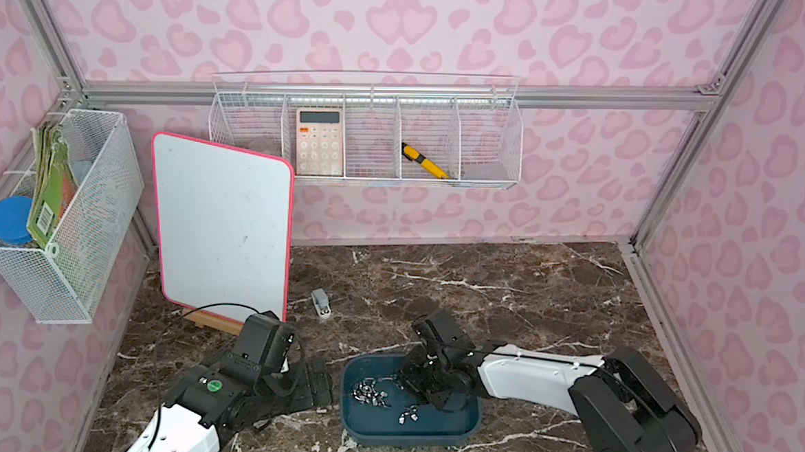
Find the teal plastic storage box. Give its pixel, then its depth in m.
(378, 407), 0.958 m
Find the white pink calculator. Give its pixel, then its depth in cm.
(320, 131), 96.3 cm
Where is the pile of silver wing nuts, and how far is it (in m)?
(366, 391), 0.970 m
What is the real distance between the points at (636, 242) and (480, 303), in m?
0.451
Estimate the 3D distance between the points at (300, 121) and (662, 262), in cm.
88.6
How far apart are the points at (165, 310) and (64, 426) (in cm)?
29.0
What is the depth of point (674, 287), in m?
1.161
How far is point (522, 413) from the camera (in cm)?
94.9
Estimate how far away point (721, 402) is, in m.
1.009
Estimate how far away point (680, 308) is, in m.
1.138
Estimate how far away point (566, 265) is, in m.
1.190
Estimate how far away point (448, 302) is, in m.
1.119
